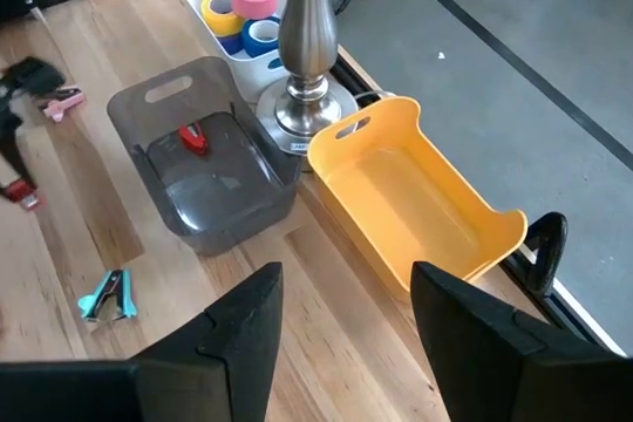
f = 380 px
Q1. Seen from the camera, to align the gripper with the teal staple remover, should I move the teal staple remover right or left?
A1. Right.

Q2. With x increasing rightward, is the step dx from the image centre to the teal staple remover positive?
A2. No.

